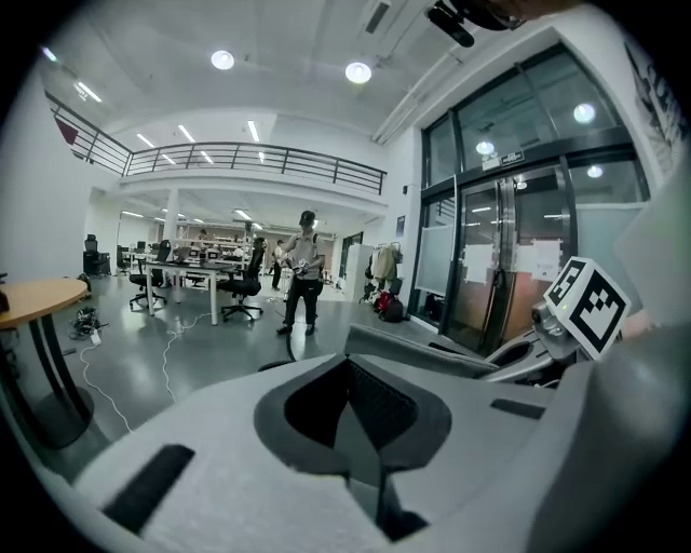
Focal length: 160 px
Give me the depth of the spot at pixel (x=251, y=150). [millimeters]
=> 3086 millimeters
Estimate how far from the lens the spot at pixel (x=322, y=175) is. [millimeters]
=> 3619 millimeters
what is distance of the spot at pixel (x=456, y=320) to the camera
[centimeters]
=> 226.6 centimeters
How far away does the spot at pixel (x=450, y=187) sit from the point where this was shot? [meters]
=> 2.417 meters
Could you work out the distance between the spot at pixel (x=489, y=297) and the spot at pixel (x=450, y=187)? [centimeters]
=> 199.7 centimeters
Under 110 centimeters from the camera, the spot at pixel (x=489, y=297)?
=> no
